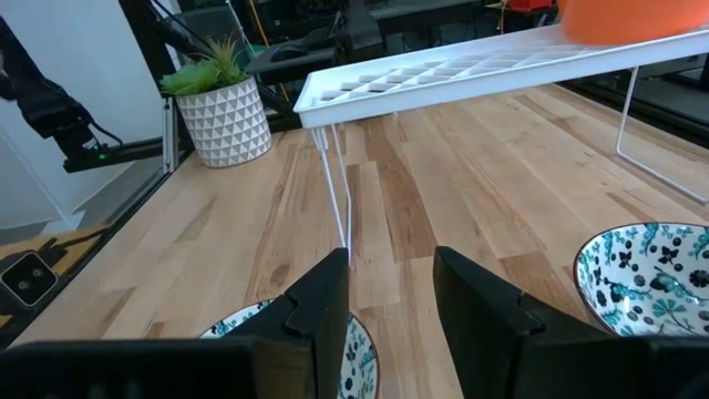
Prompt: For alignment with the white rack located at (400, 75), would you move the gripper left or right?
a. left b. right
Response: b

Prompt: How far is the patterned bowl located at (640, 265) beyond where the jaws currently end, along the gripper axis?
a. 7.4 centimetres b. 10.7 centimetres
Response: b

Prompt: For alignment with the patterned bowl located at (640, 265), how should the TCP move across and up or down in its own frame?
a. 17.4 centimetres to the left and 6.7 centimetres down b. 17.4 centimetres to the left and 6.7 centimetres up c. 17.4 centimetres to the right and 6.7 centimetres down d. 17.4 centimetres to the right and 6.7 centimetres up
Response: c

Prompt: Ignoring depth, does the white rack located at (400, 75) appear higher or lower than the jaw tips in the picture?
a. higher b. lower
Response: a

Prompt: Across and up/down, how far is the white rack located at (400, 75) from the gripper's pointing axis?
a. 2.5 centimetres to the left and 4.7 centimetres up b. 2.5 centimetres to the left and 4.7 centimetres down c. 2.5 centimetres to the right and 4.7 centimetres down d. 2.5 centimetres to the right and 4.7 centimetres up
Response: d

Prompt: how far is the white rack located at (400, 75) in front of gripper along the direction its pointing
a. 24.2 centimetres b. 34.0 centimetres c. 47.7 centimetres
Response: a

